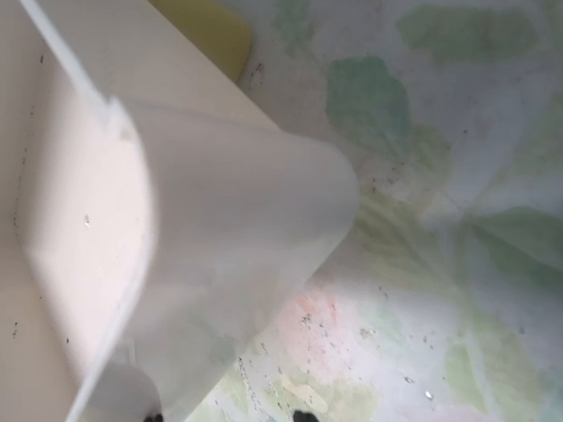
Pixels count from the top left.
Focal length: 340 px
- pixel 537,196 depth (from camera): 13 cm
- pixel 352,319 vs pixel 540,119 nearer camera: pixel 540,119
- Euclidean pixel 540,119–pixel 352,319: 10 cm
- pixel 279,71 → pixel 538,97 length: 11 cm
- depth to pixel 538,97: 13 cm
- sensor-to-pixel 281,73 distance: 18 cm
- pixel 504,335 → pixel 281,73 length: 14 cm
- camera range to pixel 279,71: 19 cm
